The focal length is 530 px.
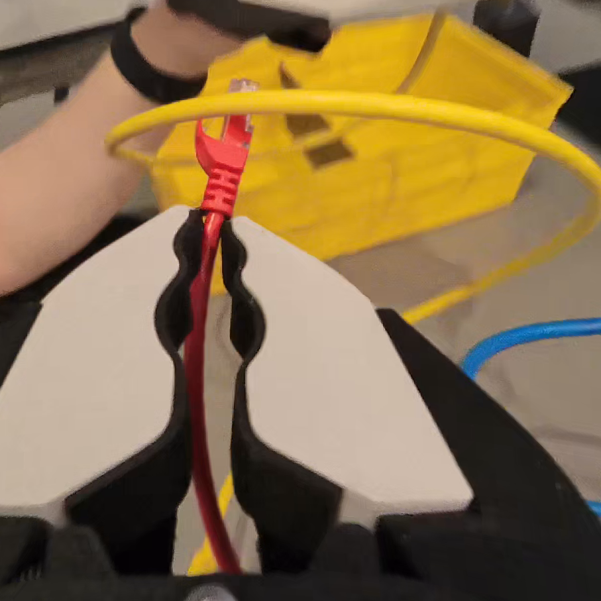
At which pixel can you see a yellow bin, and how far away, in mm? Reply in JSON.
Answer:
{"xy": [423, 178], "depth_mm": 403}

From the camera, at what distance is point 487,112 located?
142 millimetres

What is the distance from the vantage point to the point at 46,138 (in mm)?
337

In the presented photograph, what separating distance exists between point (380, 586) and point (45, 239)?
382 mm

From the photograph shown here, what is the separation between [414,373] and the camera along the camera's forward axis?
87 mm

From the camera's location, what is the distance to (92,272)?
99 millimetres

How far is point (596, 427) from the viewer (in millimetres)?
350

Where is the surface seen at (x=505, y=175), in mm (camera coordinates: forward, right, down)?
(438, 154, -100)

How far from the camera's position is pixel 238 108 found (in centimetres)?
13.6

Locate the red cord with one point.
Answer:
(195, 354)

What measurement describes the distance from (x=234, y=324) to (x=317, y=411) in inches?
1.31

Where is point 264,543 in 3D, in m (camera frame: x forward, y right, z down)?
(0.306, -0.024, 0.130)

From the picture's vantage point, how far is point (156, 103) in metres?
0.313

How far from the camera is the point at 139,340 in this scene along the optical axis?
8.6 centimetres
